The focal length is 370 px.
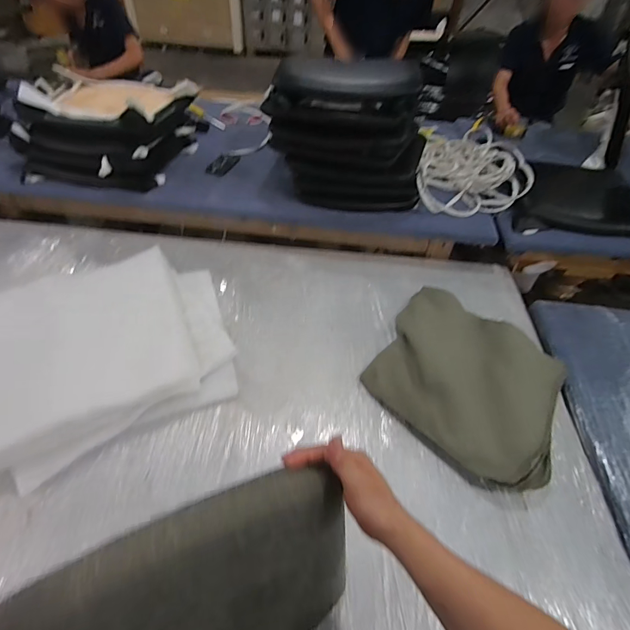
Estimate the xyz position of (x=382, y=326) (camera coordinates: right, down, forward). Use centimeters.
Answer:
(20.4, 3.4, 112.8)

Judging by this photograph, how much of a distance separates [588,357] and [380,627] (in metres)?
0.871

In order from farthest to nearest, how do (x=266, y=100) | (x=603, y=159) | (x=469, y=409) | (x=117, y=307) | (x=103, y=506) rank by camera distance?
(x=603, y=159) → (x=266, y=100) → (x=117, y=307) → (x=469, y=409) → (x=103, y=506)

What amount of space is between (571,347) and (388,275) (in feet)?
1.898

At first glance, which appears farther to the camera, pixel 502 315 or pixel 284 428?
pixel 502 315

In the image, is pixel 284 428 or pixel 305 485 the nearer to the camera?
pixel 305 485

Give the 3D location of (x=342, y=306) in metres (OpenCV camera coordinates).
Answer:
(0.087, -0.028, 1.188)

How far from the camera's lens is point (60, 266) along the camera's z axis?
4.082ft

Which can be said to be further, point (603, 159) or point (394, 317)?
point (603, 159)

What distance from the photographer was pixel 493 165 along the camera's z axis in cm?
145.5

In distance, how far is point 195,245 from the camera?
1.338m

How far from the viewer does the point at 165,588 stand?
0.409 m

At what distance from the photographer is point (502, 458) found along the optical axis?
0.791 m

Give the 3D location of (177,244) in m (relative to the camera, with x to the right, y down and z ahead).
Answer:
(-0.486, -0.249, 1.323)

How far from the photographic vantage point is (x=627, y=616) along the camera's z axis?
682 millimetres

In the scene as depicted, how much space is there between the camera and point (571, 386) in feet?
3.331

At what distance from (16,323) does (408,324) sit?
104.0 centimetres

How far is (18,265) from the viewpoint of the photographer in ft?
4.036

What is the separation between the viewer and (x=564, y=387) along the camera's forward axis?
1016 millimetres

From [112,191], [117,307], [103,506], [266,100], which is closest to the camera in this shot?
[103,506]

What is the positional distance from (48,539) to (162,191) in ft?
3.626

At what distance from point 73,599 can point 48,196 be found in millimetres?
1528

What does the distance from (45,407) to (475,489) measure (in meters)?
0.990
